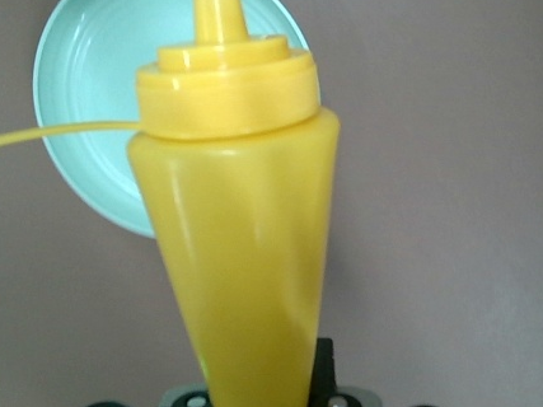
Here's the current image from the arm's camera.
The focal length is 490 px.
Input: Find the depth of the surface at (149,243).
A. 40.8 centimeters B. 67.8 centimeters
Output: A.
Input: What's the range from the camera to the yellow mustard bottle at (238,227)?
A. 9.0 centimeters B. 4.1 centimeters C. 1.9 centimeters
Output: A.
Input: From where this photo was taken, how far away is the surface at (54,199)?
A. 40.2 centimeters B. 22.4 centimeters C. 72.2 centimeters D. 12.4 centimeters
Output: A.
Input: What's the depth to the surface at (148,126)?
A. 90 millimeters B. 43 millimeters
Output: A.
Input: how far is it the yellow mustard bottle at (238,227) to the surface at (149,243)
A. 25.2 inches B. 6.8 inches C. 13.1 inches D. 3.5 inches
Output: C.
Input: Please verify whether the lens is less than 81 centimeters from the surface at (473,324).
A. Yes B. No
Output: A.
